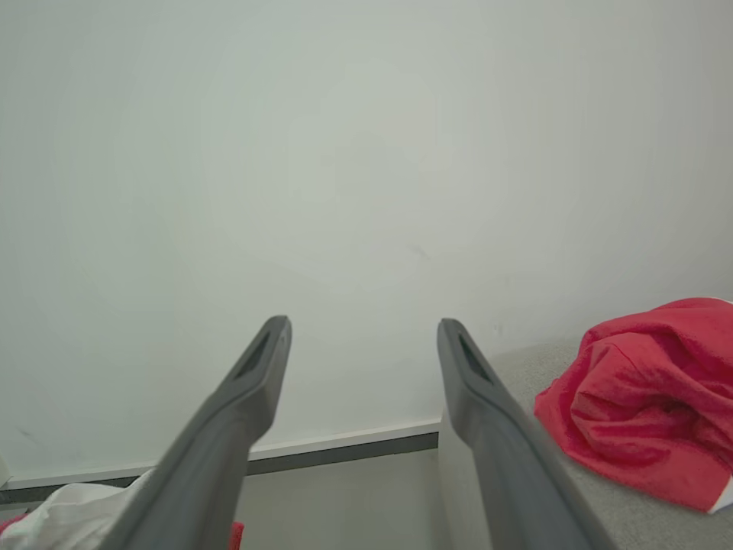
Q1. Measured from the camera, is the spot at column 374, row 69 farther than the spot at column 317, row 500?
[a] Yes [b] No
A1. b

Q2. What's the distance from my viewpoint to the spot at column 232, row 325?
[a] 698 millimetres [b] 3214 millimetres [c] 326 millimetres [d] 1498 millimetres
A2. a

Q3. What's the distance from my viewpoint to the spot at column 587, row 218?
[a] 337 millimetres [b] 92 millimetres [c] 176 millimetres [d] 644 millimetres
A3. d

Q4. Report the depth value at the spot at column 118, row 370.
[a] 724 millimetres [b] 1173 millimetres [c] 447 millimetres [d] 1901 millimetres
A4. a

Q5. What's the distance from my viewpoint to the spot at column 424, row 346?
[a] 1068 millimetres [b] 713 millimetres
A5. b

